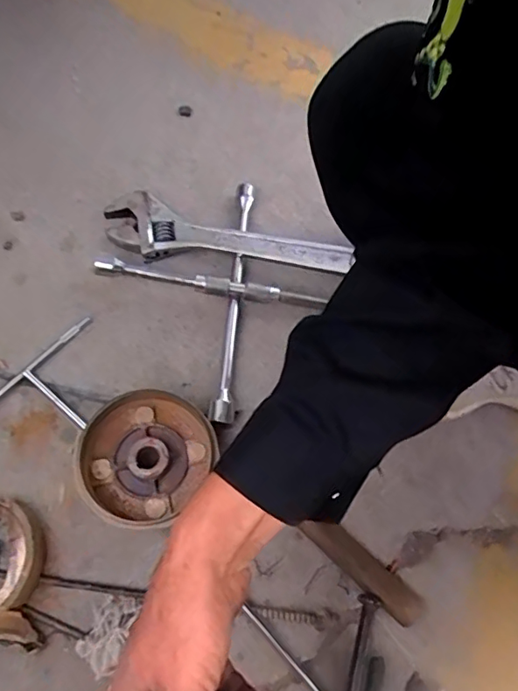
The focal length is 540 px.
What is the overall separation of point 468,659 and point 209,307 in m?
0.48

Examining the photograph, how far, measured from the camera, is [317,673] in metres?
0.52

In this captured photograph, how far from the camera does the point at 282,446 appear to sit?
12.70 inches

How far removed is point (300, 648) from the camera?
0.53 m

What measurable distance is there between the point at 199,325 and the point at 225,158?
0.28m

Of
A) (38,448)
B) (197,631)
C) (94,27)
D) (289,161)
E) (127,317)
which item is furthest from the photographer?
(94,27)

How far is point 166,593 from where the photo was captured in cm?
29.3

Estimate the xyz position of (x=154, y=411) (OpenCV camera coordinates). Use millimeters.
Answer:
(-115, 73, 595)

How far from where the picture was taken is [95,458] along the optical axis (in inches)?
22.18

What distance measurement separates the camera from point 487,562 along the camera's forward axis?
588 mm

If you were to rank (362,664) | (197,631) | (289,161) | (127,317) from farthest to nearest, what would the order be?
(289,161) → (127,317) → (362,664) → (197,631)

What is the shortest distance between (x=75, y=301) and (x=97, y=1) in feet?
1.79

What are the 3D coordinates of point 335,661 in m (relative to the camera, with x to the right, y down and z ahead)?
(0.074, 0.308, 0.526)

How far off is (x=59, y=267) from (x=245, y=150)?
12.85 inches

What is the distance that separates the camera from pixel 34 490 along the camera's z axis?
22.68 inches

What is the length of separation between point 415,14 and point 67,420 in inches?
40.13

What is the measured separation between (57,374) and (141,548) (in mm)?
217

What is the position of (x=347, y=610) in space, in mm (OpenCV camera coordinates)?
(89, 267, 543)

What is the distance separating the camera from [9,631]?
0.50 metres

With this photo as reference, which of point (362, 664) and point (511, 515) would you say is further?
point (511, 515)

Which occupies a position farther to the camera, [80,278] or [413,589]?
[80,278]

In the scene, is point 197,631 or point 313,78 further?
point 313,78

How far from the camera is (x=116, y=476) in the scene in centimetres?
56.0
